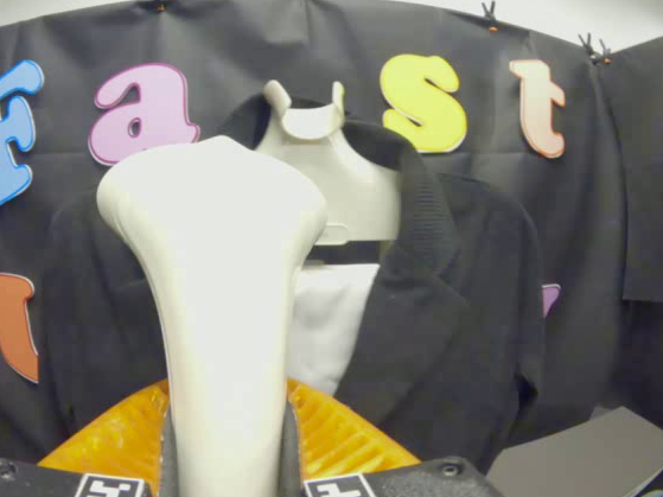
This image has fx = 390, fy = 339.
**I want the one farther from the camera, the spot at pixel (356, 18) or the dark jacket near (451, 316). Answer in JSON.**
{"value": "spot at pixel (356, 18)"}

**I want the one farther from the camera, the spot at pixel (254, 495) or the garment steamer near (215, 268). Answer in JSON.**
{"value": "garment steamer near (215, 268)"}

**I want the one farther from the camera, the spot at pixel (191, 330) or the pale dummy near (337, 173). Answer in JSON.**
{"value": "pale dummy near (337, 173)"}

**I want the one farther from the camera, the spot at pixel (285, 411) or the spot at pixel (380, 331). Answer in JSON.**
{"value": "spot at pixel (380, 331)"}

**I want the one farther from the camera, the spot at pixel (206, 279) or the spot at pixel (104, 36). Answer in JSON.**
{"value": "spot at pixel (104, 36)"}

**I want to know how far the dark jacket near (451, 316) is from the pale dummy near (337, 173). Give it in centimetres. Answer in JSON.**
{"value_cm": 14.0}

**how far between the spot at pixel (356, 18) and the garment steamer near (215, 268)
Give it in centimetres. Answer in JSON.**
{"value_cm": 83.0}

